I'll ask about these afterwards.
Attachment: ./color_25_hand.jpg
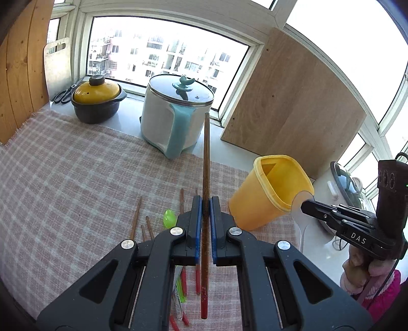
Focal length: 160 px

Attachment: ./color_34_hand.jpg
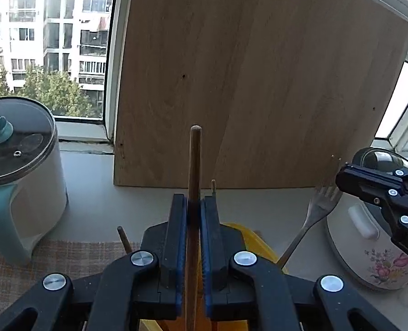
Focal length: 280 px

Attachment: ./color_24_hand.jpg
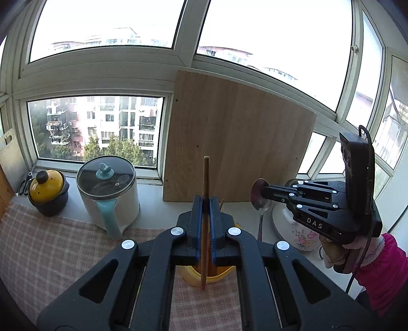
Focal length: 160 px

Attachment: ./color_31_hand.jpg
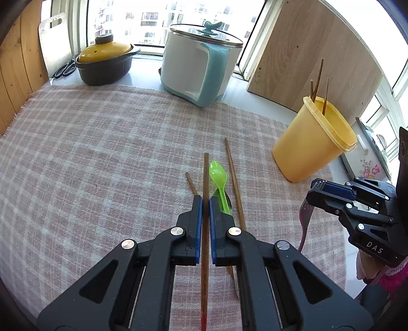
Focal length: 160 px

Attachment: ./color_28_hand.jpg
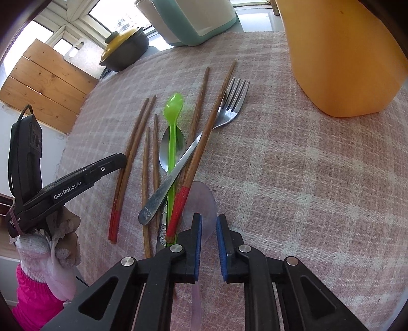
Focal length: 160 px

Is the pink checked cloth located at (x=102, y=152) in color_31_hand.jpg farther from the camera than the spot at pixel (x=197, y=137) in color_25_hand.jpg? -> nope
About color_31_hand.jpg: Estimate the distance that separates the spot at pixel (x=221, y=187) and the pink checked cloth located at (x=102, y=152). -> approximately 19.2cm
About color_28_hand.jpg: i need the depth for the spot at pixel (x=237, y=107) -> approximately 14.6cm
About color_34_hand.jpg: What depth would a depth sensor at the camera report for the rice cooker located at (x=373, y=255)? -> approximately 37.7cm
